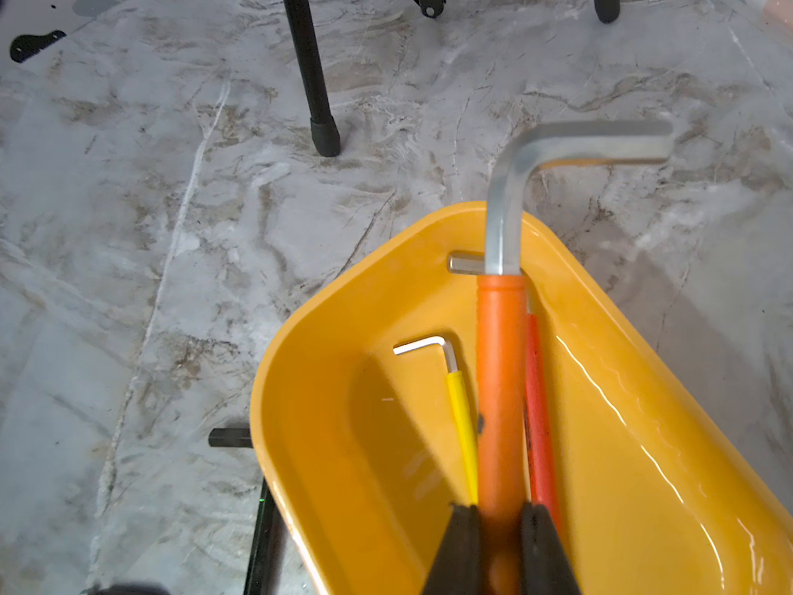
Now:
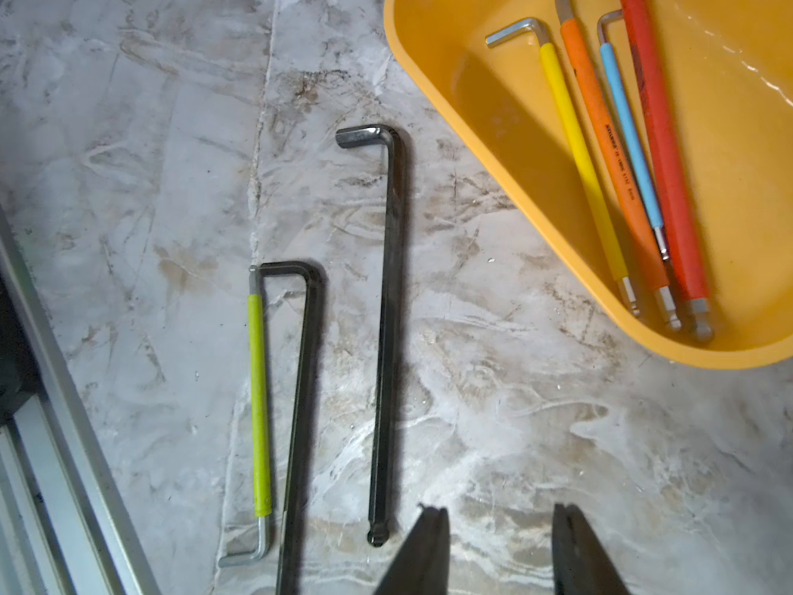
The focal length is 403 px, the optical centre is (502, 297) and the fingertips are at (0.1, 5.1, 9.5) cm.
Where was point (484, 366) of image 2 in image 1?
out of view
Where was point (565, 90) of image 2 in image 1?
[469, 430]
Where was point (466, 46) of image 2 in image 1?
[367, 350]
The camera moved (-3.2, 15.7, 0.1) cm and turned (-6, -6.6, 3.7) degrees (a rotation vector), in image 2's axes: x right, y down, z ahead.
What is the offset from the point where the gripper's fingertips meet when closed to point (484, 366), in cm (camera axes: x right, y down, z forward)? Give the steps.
In image 1: out of view, so can't triangulate
Depth by eye ≈ 22.1 cm
Right of the camera ≈ -1.0 cm
Down from the camera ≈ 3.5 cm
Offset = (right, down, depth) − fingertips = (-1.0, 3.5, 22.1) − (0.1, 5.1, 9.5) = (-1.1, -1.6, 12.6) cm
Between the fingers? no
